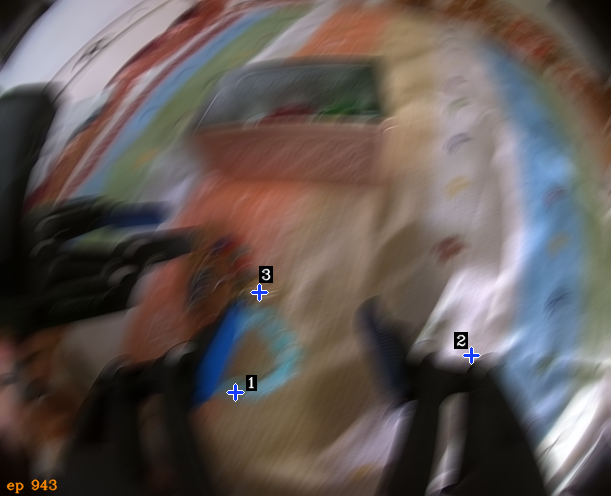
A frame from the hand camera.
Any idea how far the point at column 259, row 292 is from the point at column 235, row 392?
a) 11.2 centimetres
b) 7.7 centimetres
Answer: b) 7.7 centimetres
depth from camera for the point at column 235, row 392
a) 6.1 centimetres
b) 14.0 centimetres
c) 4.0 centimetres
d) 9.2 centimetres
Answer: b) 14.0 centimetres
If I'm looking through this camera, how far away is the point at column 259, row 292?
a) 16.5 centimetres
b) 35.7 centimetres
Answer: a) 16.5 centimetres
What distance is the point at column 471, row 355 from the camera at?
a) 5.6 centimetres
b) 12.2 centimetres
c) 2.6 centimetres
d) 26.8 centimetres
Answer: b) 12.2 centimetres
